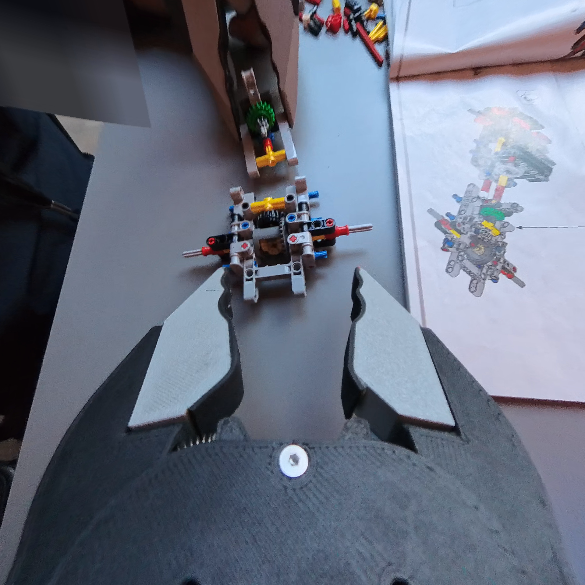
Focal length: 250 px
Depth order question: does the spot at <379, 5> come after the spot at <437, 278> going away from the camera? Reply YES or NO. YES
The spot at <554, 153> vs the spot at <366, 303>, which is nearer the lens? Between the spot at <554, 153> and the spot at <366, 303>, the lens is nearest to the spot at <366, 303>.
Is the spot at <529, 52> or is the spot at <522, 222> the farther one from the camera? Of the spot at <529, 52> and the spot at <522, 222>, the one sitting further away is the spot at <529, 52>.
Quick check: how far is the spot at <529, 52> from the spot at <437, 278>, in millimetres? The spot at <529, 52> and the spot at <437, 278> are 202 mm apart.
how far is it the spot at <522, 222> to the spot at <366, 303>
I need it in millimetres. The vector from the spot at <522, 222> to the spot at <366, 303> has a length of 145 mm.
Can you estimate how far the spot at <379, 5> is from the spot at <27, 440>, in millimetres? The 3D distance between the spot at <27, 440> and the spot at <379, 5> comes to 489 mm.
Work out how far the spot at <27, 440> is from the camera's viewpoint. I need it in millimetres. The spot at <27, 440> sits 166 mm from the camera.
